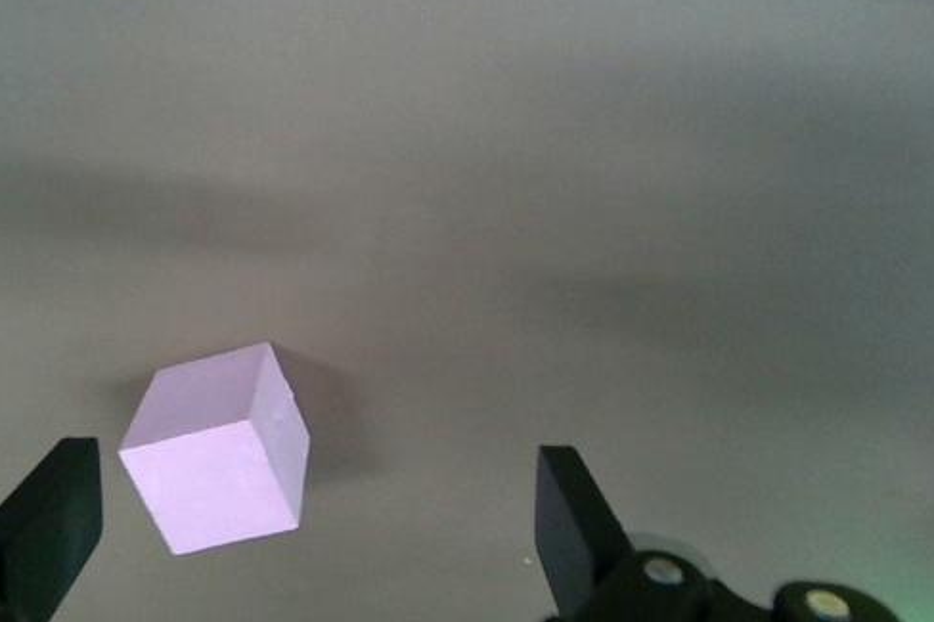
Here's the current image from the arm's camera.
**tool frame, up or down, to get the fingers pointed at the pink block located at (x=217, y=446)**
down

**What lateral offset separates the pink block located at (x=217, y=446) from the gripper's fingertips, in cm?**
5.0 to the left

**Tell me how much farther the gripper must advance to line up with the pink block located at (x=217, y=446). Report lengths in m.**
0.133

